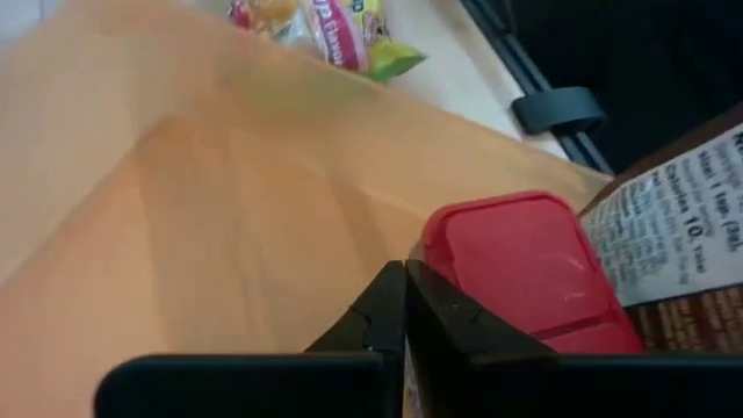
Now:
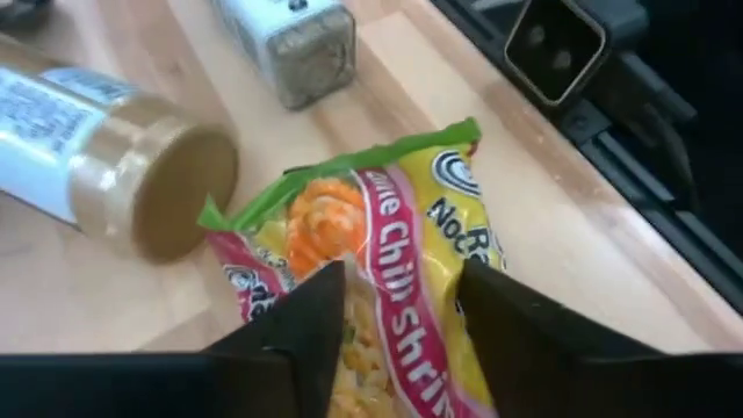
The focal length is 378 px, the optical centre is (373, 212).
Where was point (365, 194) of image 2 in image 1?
out of view
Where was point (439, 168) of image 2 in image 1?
out of view
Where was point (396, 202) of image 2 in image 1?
out of view
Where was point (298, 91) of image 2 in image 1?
out of view
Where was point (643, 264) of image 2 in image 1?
[459, 63]
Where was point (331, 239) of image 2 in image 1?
out of view
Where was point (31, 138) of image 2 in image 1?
out of view
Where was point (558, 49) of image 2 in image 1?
out of view
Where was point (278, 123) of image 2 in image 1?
out of view
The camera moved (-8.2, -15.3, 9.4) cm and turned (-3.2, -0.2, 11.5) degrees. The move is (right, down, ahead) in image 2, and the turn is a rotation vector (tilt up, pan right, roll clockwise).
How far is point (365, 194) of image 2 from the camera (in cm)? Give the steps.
In image 1: out of view, so can't triangulate
Depth ≈ 12.6 cm
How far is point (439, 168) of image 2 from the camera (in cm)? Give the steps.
In image 1: out of view, so can't triangulate
Depth ≈ 13.0 cm
